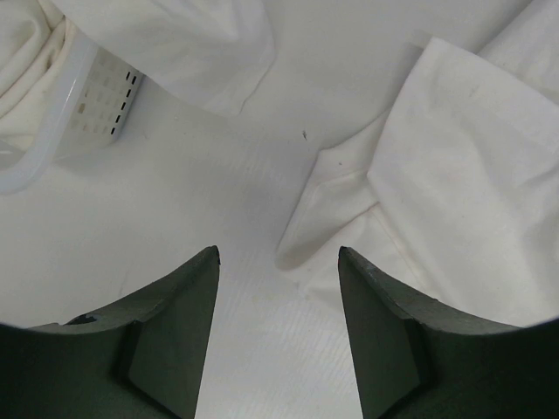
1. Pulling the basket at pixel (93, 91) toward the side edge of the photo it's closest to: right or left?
Left.
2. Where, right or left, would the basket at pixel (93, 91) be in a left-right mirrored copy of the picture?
Right.
